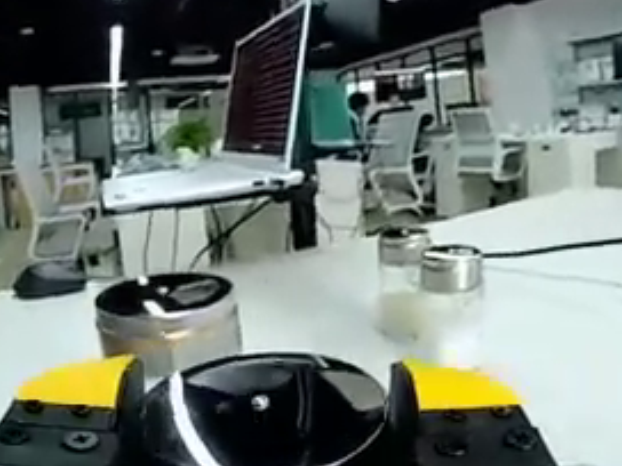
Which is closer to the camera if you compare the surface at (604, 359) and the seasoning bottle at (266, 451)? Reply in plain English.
Weighing the surface at (604, 359) against the seasoning bottle at (266, 451) for camera distance, the nearer is the seasoning bottle at (266, 451).
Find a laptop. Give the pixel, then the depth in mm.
(270, 85), 715 mm
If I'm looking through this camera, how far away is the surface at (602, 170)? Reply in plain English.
The range from the camera to the surface at (602, 170) is 3328 mm.
